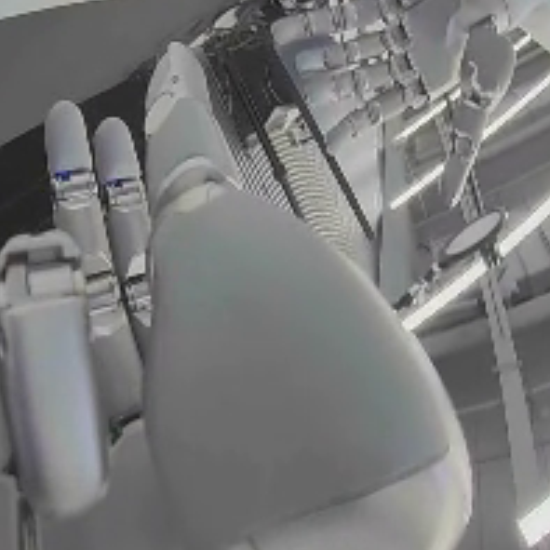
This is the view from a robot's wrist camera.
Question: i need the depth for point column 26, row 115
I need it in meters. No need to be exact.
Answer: 0.33

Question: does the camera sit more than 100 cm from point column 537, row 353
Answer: Yes

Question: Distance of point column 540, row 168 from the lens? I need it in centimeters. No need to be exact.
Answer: 391

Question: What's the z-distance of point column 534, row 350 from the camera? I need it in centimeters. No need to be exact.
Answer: 290

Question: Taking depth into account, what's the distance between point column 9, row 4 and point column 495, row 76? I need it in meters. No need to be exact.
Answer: 0.34

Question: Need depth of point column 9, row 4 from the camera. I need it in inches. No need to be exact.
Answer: 5

